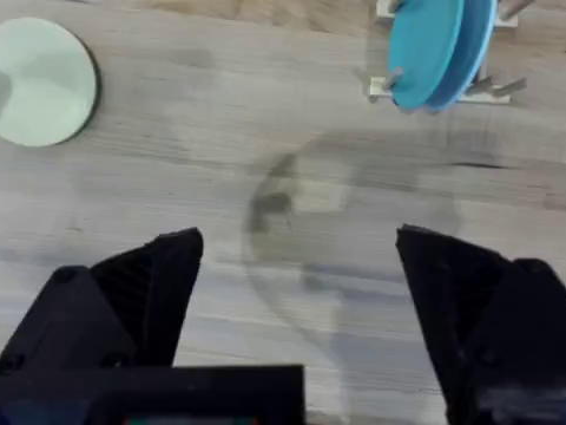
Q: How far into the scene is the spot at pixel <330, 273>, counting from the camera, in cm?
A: About 42.0 cm.
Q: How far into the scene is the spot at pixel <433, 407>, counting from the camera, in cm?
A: About 43.4 cm.
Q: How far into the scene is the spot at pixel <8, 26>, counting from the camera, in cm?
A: About 40.0 cm.
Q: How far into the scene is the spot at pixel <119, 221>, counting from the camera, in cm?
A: About 41.9 cm.
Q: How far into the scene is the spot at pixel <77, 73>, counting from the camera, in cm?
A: About 40.3 cm.
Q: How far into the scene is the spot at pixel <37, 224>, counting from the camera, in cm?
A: About 42.1 cm.
